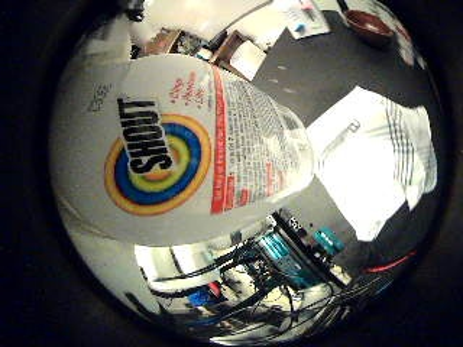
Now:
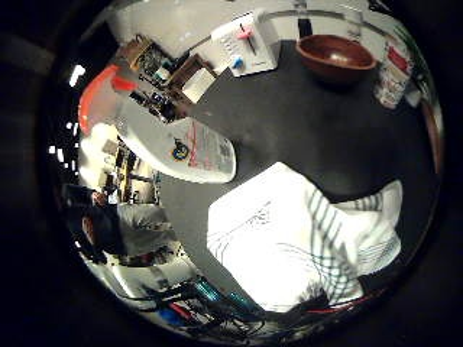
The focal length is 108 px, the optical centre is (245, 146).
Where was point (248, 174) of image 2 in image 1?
[332, 101]
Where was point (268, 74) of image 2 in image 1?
[325, 36]
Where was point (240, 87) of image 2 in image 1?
[304, 46]
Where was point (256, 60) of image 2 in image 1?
[314, 25]
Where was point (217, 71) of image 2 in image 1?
[259, 43]
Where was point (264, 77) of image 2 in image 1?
[321, 38]
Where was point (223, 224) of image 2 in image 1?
[323, 141]
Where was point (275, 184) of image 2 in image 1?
[360, 100]
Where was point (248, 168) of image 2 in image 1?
[334, 97]
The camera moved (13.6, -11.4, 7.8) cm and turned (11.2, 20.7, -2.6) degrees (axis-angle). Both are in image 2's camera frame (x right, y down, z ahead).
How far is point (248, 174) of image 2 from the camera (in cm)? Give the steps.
Match in image 1: (332, 101)
Lens distortion: too large to triangulate
Estimated depth ≈ 22.0 cm
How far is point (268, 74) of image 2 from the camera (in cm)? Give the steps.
Match in image 1: (325, 36)
Lens distortion: too large to triangulate
Estimated depth ≈ 30.9 cm
